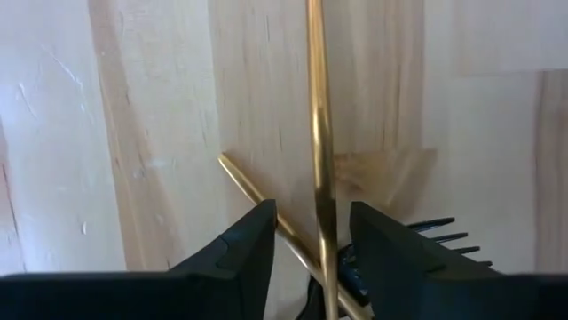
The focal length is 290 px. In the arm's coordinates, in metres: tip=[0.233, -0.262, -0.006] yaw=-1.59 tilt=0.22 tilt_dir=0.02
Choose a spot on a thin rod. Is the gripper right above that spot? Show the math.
Thin rod: at (303, 250)
Going straight down, the gripper lands at: (313, 212)
Error right in the picture ≈ -0.004 m
Error up in the picture ≈ -0.013 m
Picture right, in the arm's axes = (cos(yaw), sin(yaw)) = (cos(-1.59), sin(-1.59)) = (-0.019, -1.000)
Picture up, in the arm's axes = (-sin(yaw), cos(yaw)) = (1.000, -0.019)
Move = error right × picture right + error up × picture up = -0.004 × (-0.019, -1.000) + (-0.013) × (1.000, -0.019) = (-0.013, 0.004) m
Target = tip + move = (0.233, -0.262) + (-0.013, 0.004) = (0.220, -0.258) m
Distance to move = √((-0.013)² + 0.004²) = 0.014 m
Lined up (within 0.02 m)? 0.014 < 0.02, so yes
